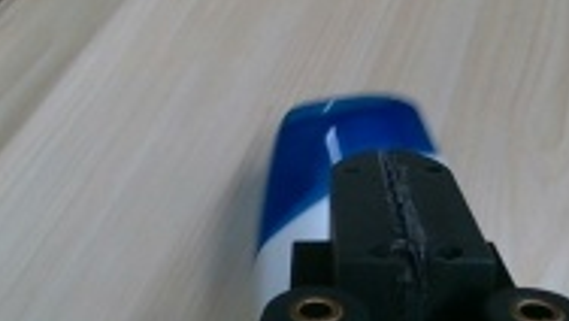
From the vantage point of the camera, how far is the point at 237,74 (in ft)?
0.702

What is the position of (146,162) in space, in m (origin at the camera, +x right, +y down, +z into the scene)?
(-0.039, 0.000, 0.192)

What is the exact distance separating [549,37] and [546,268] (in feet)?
0.323

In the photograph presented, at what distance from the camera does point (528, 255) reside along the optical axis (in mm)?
191

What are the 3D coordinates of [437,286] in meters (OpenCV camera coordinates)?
(0.018, 0.015, 0.076)

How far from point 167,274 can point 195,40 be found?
8.2 cm

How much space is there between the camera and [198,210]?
0.186 meters

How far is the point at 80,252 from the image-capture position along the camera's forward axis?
174 mm

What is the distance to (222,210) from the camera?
187 mm

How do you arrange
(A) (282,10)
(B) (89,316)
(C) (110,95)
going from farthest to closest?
(A) (282,10) → (C) (110,95) → (B) (89,316)

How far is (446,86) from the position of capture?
224 millimetres

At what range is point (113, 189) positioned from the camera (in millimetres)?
186

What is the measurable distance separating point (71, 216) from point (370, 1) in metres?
0.131

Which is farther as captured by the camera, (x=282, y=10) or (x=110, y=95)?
(x=282, y=10)

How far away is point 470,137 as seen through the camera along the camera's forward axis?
0.699 ft

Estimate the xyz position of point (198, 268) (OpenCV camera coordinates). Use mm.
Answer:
(-22, 29, 176)

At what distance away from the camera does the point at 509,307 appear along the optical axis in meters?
0.070

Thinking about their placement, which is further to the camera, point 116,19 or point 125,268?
point 116,19

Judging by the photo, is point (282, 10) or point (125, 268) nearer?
point (125, 268)

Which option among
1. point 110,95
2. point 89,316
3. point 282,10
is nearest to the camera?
point 89,316

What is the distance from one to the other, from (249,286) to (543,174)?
0.103 meters

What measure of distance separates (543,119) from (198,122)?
11.7 cm

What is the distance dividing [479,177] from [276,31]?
8.4cm
